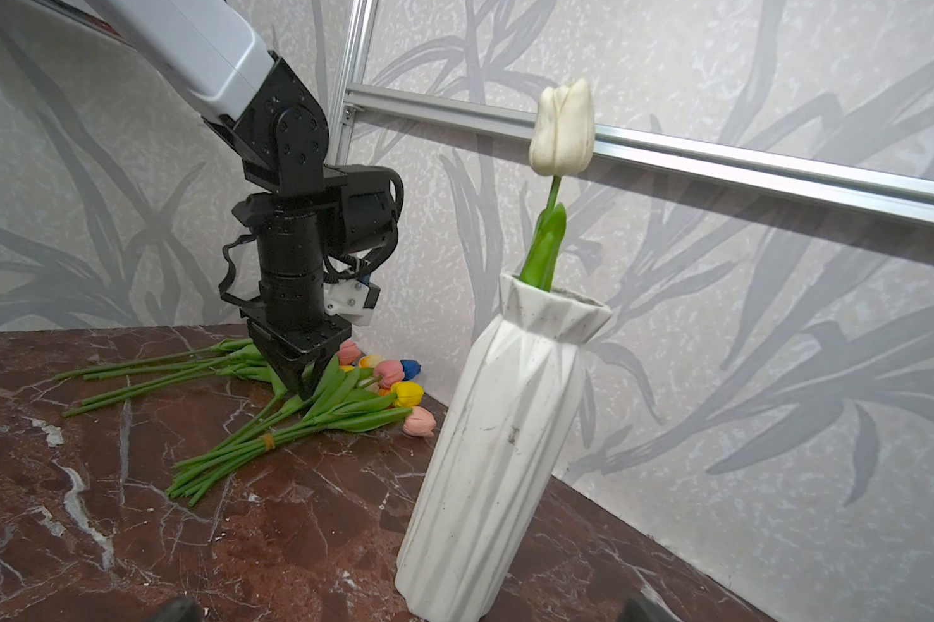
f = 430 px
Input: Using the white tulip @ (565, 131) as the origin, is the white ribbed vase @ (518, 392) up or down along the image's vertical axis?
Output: Down
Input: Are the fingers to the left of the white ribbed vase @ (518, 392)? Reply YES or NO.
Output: YES
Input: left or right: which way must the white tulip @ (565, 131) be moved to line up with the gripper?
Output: Left
